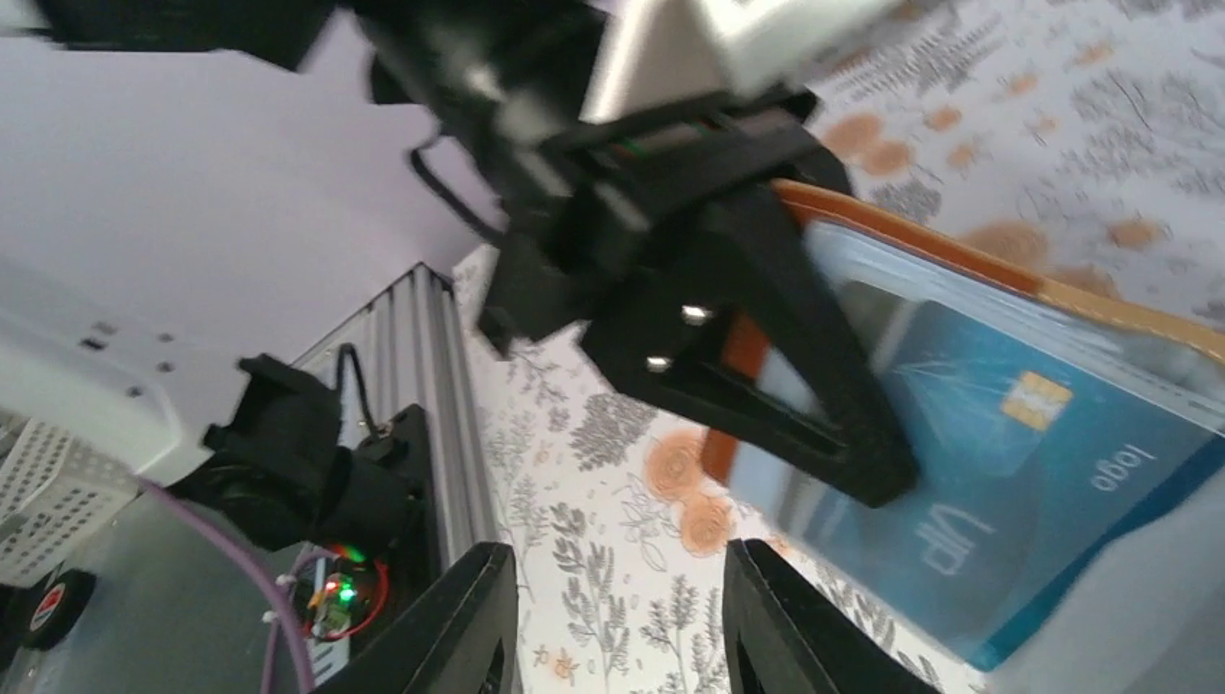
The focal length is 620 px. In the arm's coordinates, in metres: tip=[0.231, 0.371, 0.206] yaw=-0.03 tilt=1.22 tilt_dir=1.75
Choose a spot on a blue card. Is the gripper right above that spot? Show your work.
Blue card: at (1056, 461)
Going straight down, the gripper lands: below the picture
Offset right in the picture ≈ 0.066 m
Offset up in the picture ≈ 0.025 m
Picture right, in the arm's axes = (cos(yaw), sin(yaw)) = (cos(-0.03), sin(-0.03)) = (1.000, -0.030)
Picture up, in the arm's axes = (-sin(yaw), cos(yaw)) = (0.030, 1.000)
Move = offset right · picture right + offset up · picture up = 0.066 · (1.000, -0.030) + 0.025 · (0.030, 1.000) = (0.067, 0.023) m
Goal = tip + move = (0.231, 0.371) + (0.067, 0.023) = (0.298, 0.394) m
Length of the move = √(0.067² + 0.023²) = 0.071 m
Lined up (within 0.02 m)? 0.071 ≥ 0.02, so no
